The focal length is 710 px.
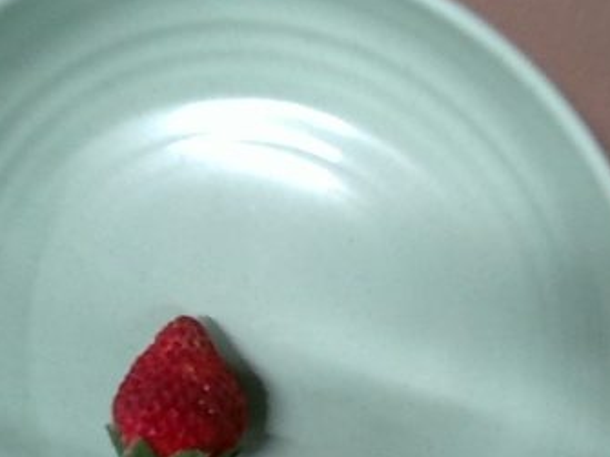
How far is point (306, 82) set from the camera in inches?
6.54

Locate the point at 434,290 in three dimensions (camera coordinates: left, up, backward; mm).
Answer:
(-31, -15, -166)

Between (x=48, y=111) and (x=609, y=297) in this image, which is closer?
(x=609, y=297)

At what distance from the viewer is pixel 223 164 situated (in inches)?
6.88

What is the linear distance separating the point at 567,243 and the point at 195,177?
0.09 m

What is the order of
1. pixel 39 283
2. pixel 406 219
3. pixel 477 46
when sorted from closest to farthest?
pixel 477 46, pixel 406 219, pixel 39 283

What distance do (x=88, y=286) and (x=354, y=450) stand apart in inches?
3.15

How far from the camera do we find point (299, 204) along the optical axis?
0.17 metres

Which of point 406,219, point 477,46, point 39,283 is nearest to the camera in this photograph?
point 477,46

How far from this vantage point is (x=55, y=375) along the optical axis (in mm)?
188

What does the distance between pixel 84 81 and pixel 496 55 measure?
0.10 meters

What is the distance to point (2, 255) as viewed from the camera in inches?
7.30

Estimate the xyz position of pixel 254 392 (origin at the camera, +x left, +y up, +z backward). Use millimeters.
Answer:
(13, -42, -178)

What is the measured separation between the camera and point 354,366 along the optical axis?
0.563 feet

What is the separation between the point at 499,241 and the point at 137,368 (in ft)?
0.29

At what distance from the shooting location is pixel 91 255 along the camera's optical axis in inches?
7.24

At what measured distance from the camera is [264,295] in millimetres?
175

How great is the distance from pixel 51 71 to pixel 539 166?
114 millimetres

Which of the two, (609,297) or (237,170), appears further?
(237,170)

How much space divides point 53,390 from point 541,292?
0.420 ft

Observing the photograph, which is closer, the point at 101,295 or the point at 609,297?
the point at 609,297

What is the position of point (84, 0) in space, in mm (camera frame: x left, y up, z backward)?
(48, 49, -163)

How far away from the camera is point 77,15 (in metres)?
0.17
